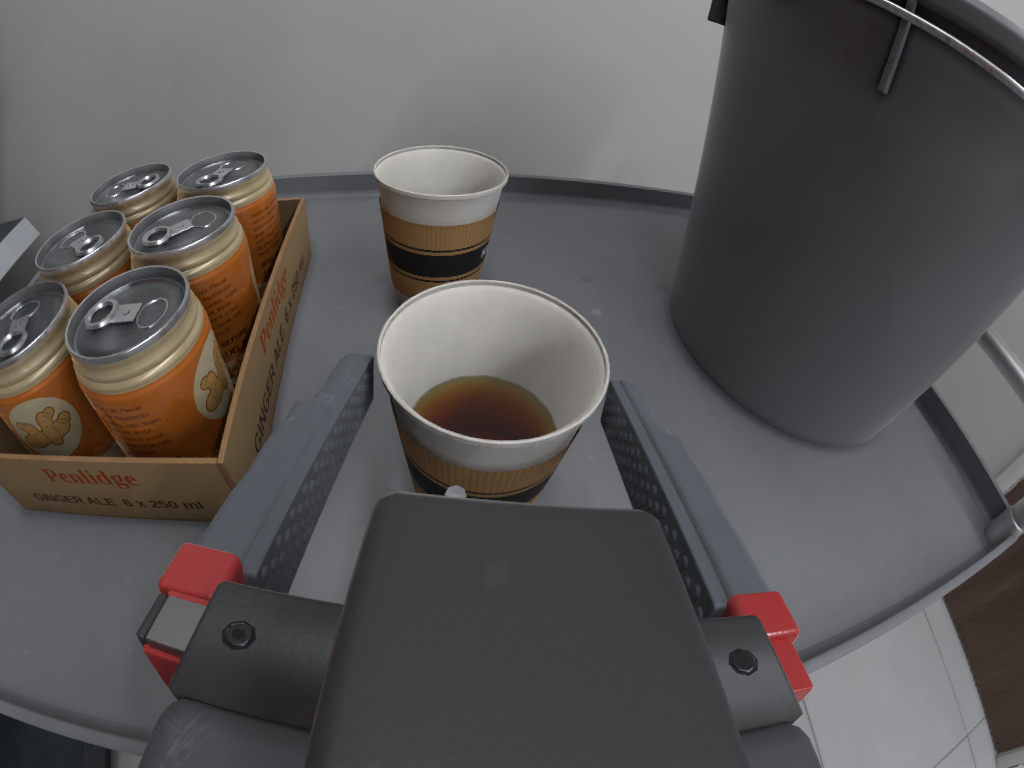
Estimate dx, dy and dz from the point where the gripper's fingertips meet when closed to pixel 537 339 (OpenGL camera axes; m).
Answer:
(0.018, 0.019, -0.025)

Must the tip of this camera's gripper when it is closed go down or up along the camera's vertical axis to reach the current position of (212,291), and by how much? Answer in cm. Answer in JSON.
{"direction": "up", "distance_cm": 4.6}

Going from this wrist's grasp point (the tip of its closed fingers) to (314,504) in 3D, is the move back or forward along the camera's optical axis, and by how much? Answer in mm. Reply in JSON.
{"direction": "back", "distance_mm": 65}

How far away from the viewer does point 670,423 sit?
27.6 cm

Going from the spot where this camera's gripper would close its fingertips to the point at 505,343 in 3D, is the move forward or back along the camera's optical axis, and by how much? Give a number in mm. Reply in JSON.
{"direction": "forward", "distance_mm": 31}

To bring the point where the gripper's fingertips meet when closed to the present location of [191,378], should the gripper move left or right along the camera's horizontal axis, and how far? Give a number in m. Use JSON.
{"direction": "left", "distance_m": 0.119}

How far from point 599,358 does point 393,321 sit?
0.072 m

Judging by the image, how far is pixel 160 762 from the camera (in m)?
0.031

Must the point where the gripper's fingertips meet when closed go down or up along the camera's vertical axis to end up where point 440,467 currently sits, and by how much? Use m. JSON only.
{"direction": "down", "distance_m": 0.025}

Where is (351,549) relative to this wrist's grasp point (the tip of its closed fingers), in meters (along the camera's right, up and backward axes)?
(-0.063, -0.071, -0.031)

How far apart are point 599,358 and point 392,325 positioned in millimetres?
72

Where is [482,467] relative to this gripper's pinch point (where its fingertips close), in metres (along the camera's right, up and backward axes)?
(-0.002, -0.024, 0.020)

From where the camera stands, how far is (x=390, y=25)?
0.557 m

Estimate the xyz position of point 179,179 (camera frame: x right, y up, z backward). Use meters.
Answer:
(-0.202, 0.124, -0.231)

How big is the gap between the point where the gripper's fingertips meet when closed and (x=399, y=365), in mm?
34

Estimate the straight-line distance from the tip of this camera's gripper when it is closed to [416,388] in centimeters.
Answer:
3.9

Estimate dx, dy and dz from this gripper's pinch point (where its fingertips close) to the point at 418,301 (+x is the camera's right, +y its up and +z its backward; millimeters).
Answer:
(-26, 32, -5)

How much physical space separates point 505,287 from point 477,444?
7.5cm

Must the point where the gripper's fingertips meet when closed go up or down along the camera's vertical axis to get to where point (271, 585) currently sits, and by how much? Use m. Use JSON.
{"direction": "down", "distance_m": 0.035}

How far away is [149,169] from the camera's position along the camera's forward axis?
9.69 inches
